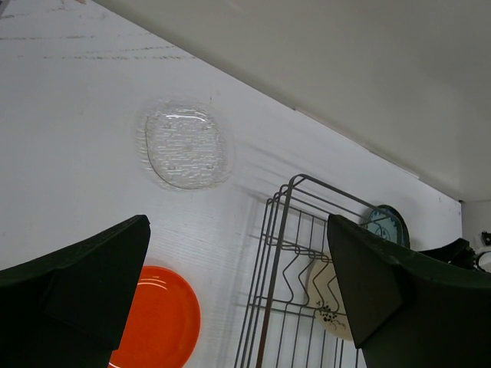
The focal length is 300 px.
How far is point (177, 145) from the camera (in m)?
0.468
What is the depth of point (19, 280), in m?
0.071
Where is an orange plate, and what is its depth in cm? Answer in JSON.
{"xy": [161, 333], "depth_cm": 39.7}
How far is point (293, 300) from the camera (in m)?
0.516
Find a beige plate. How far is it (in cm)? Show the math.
Position in the image: (323, 287)
Edges: (315, 262), (334, 334)
Size in the image = sqrt((334 - 315)^2 + (334 - 262)^2) = 74 px
Real size ≈ 12.5 cm
Distance = focal length * real size / size in the image = 300 * 12.5 / 74 = 50.7 cm
